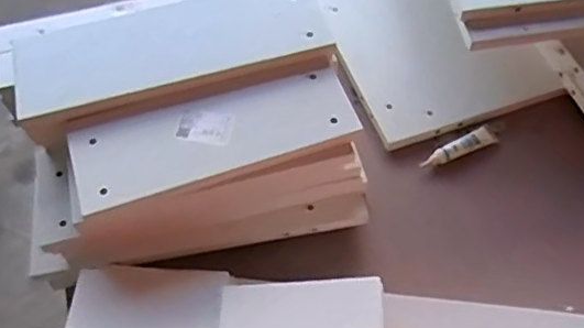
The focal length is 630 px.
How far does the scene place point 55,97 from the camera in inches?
27.82

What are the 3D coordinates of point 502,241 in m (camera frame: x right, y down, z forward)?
(0.264, 0.098, 0.795)

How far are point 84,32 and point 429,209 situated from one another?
1.536 ft

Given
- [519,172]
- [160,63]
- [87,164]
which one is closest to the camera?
[87,164]

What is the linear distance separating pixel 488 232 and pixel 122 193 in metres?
0.45

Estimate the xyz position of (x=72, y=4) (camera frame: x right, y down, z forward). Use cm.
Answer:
(-76.4, -55.2, 219.9)

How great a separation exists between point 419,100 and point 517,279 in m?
0.30

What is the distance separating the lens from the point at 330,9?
96.1 centimetres

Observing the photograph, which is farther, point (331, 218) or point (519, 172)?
point (519, 172)

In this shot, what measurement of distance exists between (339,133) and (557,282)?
13.56 inches

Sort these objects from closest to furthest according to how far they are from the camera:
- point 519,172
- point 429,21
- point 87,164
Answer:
point 87,164 < point 519,172 < point 429,21

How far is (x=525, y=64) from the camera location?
895 mm

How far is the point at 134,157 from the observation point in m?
0.66

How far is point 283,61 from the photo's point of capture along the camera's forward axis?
71.0 centimetres

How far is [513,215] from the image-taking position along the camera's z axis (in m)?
0.81

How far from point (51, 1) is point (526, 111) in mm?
1856

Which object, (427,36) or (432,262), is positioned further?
(427,36)

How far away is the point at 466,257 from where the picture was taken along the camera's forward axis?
2.602ft

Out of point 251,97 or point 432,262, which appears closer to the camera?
point 251,97

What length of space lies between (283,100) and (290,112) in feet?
0.06

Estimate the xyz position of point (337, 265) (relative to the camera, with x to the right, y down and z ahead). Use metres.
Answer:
(0.055, 0.123, 0.768)

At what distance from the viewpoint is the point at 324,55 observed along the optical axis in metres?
0.71

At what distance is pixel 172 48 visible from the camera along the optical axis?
2.419ft
